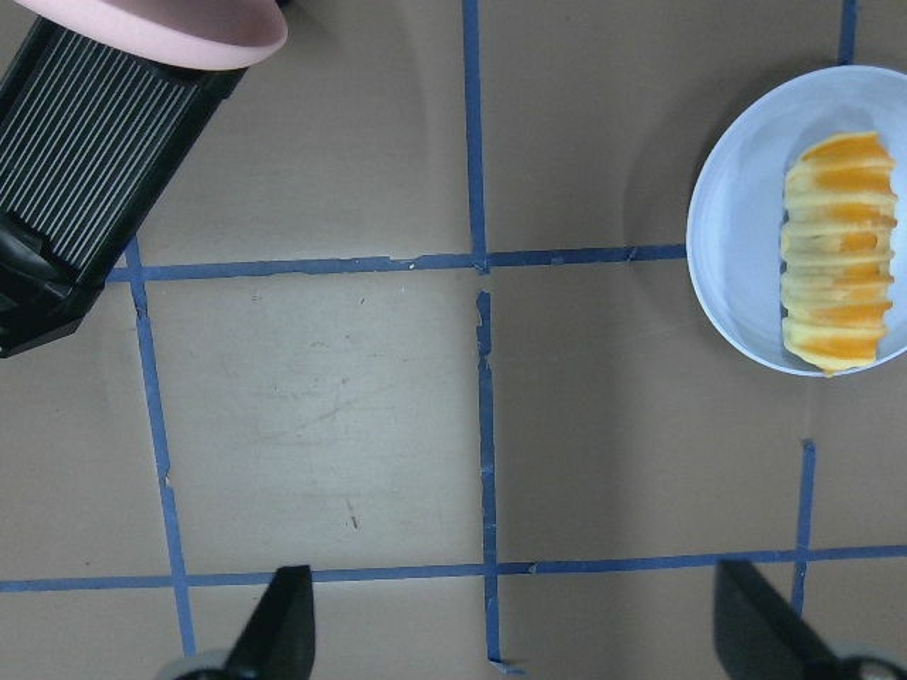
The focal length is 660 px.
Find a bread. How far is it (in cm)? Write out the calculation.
Location: (841, 250)
Edge pixels: (838, 133), (838, 371)
Span in pixels = 371 − 133 = 238 px
True span ≈ 14.9 cm
Depth = focal length × true span ÷ span in pixels = 660 × 14.9 ÷ 238 = 41.3 cm
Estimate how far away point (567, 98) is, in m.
0.429
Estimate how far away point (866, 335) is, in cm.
41.0
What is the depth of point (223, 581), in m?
0.506
